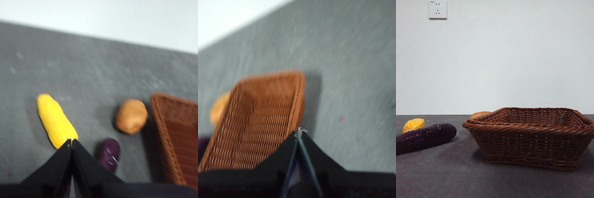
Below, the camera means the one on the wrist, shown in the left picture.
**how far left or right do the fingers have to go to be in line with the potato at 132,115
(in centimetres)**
12.0 cm to the right.

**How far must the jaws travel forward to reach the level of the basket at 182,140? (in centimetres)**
28.5 cm.

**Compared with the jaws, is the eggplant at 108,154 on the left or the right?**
Right.

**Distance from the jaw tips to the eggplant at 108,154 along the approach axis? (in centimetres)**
16.6 cm.

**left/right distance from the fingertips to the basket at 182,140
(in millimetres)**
253 mm to the right.

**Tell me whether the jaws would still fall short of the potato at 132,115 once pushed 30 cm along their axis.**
No.

